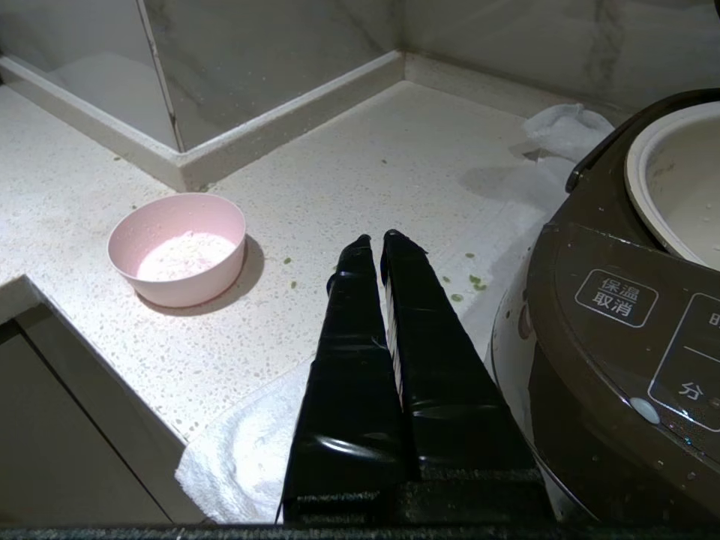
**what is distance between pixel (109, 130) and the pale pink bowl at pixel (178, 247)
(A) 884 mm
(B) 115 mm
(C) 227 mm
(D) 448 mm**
C

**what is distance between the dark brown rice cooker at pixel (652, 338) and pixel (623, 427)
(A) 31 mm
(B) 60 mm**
A

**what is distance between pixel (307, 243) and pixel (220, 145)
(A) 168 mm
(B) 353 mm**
A

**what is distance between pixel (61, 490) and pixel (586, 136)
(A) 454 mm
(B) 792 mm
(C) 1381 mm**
B

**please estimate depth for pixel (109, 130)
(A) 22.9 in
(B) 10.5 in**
A

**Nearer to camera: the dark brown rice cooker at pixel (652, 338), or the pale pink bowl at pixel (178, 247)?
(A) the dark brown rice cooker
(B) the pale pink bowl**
A

